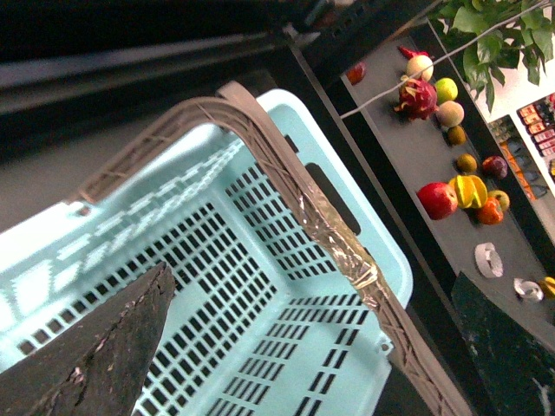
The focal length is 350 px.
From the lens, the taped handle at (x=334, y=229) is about 18 centimetres away.
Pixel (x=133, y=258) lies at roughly 42 centimetres from the camera.
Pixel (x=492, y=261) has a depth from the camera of 105 centimetres.
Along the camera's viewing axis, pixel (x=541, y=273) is 131 centimetres out.
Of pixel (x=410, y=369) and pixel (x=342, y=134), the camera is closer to pixel (x=410, y=369).
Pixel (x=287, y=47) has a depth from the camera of 63 centimetres.
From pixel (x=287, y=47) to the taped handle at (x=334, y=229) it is 55 centimetres.
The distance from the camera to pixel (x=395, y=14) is 56 centimetres.
